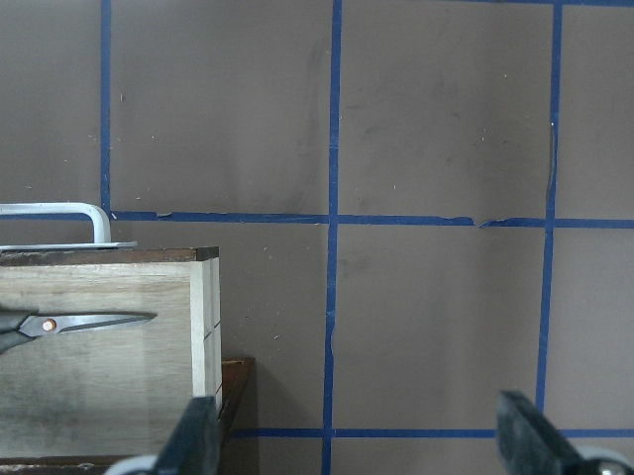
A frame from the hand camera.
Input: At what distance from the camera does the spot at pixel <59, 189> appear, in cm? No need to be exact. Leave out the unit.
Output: 49
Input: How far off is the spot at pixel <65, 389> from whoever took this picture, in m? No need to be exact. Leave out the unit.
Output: 0.37
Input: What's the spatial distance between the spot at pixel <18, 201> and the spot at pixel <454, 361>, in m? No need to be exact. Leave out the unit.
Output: 0.50
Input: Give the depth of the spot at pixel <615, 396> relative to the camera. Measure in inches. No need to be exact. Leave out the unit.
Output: 20
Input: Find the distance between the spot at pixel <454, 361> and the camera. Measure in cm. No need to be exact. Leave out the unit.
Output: 51
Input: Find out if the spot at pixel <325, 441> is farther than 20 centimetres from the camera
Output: Yes
